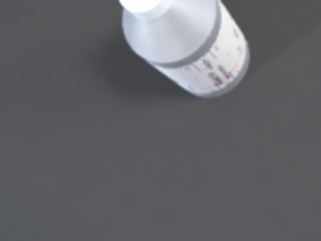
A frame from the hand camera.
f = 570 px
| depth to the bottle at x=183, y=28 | 14 inches. |
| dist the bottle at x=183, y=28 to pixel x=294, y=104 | 5 inches. |
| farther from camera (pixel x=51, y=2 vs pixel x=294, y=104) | Pixel x=51, y=2. |
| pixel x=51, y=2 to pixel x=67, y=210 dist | 8 inches. |
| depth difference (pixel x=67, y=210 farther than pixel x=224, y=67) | 3 inches. |
